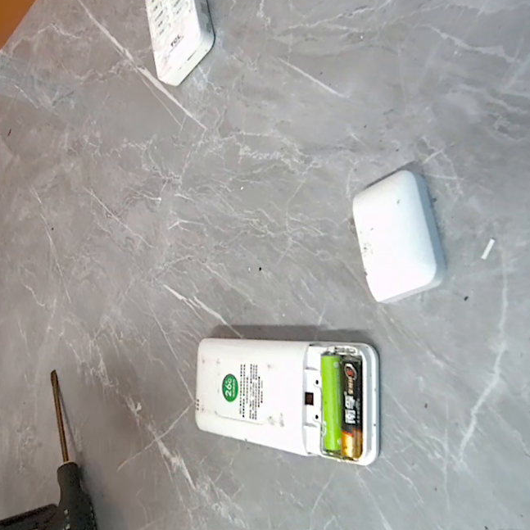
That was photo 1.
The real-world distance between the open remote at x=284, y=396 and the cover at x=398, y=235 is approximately 10.0 centimeters.
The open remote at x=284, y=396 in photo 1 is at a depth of 29.1 centimeters.
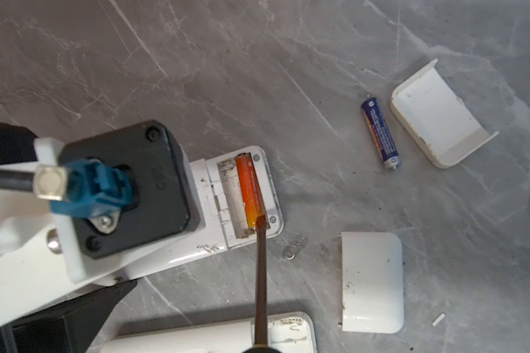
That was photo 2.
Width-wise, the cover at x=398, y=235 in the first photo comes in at 3.7 centimeters.
